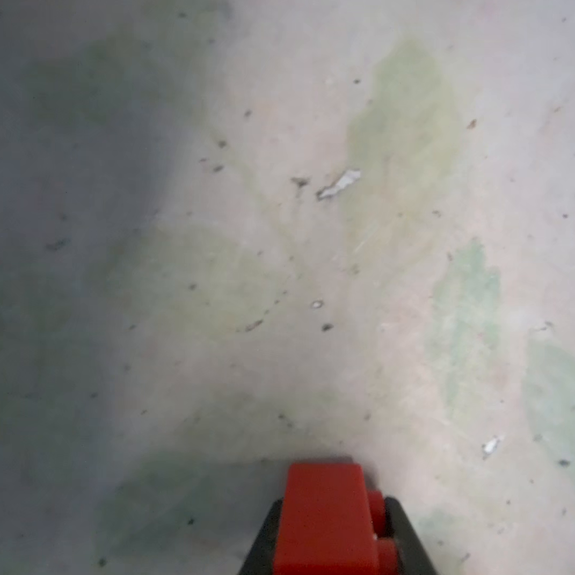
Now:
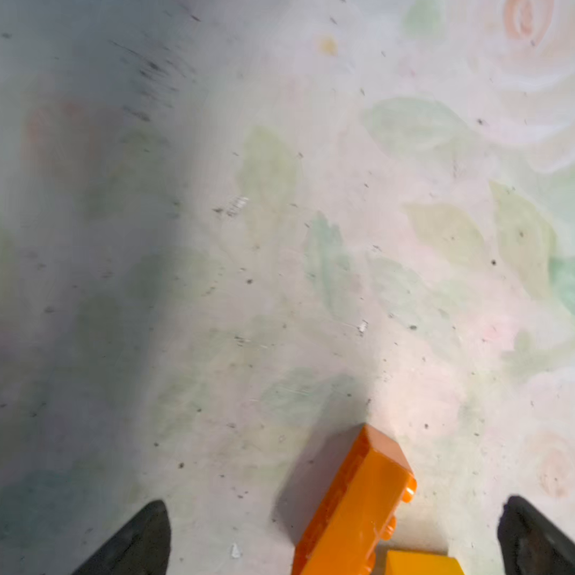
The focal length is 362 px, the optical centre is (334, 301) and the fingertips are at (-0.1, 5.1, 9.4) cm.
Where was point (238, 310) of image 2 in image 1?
[294, 371]
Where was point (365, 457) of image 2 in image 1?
out of view
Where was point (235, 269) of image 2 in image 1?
[307, 299]
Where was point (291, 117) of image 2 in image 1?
[477, 46]
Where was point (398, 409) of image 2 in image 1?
out of view
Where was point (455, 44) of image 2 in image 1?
out of view
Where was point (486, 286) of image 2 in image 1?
out of view
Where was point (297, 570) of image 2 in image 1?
out of view
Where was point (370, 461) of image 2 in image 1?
out of view
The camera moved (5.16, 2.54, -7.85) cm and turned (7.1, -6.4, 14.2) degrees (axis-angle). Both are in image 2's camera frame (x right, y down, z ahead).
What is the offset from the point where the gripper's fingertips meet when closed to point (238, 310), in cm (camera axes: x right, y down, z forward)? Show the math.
In image 1: (294, 371)
Lens distortion: small
With the camera's turn undone = (294, 371) rotated by (-7.1, 6.4, -14.2) degrees = (358, 421)
Disparity in x = 358 − 238 = 120 px
Pixels from centre = 358 − 334 = 24 px
Depth = (focal length × move right − pixels from centre × move ahead) ÷ disparity = (362 × 5.16 − 24 × (-7.85)) ÷ 120 = (1867.92 − (-188.4)) ÷ 120 = 2056.32 ÷ 120 = 17.1 cm
Right of the camera = (x − centre x) × depth ÷ focal length = (238 − 334) × 17.1 ÷ 362 = -4.5 cm
Down from the camera = (y − centre y) × depth ÷ focal length = (310 − 301) × 17.1 ÷ 362 = 0.4 cm
Offset = (right, down, depth) − fingertips = (-4.5, 0.4, 17.1) − (-0.1, 5.1, 9.4) = (-4.4, -4.7, 7.7) cm
Between the fingers? no
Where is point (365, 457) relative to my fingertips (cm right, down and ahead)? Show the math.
In image 1: out of view, so can't triangulate
Depth ≈ 13.7 cm
Right of the camera ≈ 1.2 cm
Down from the camera ≈ 5.5 cm
Offset = (right, down, depth) − fingertips = (1.2, 5.5, 13.7) − (-0.1, 5.1, 9.4) = (1.3, 0.4, 4.3) cm
Between the fingers? no
